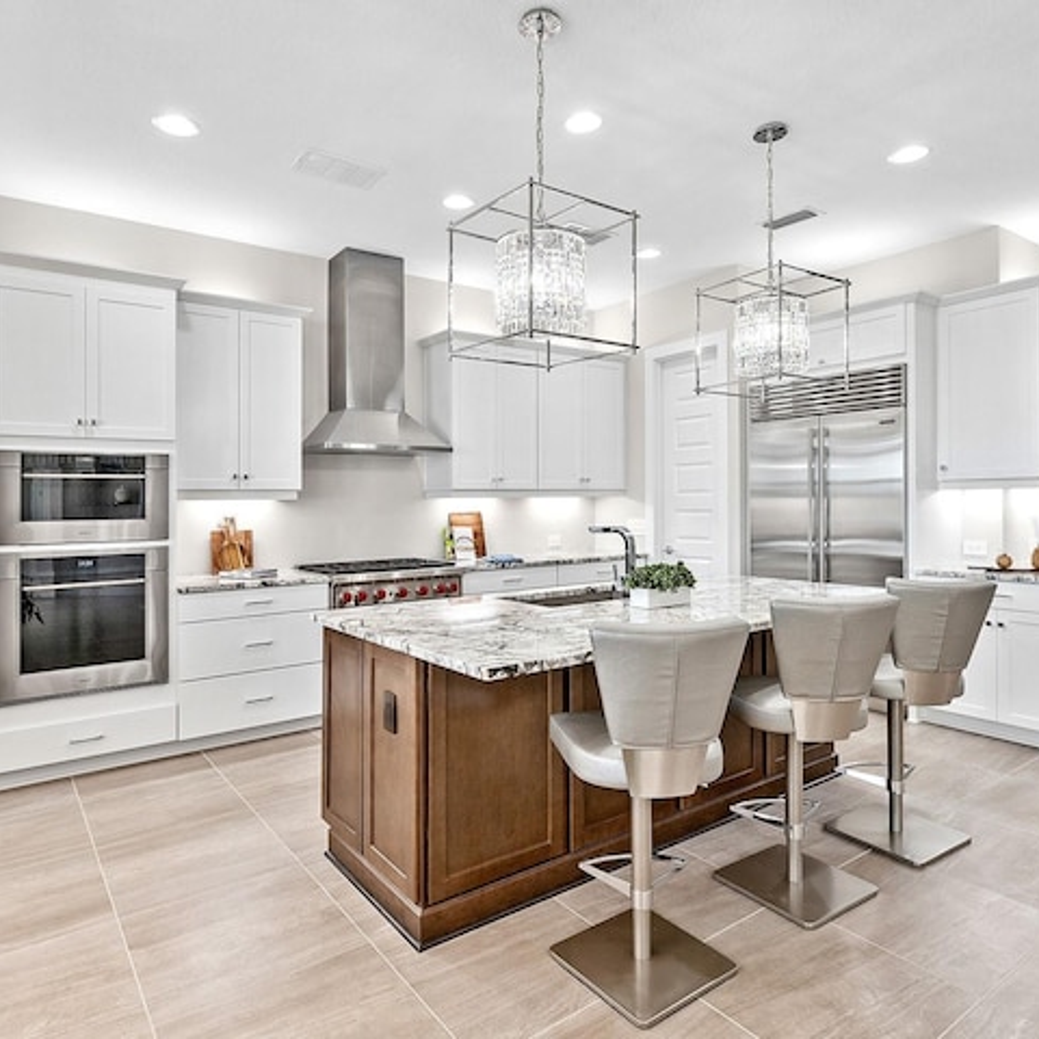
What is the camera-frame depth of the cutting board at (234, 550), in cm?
484.8
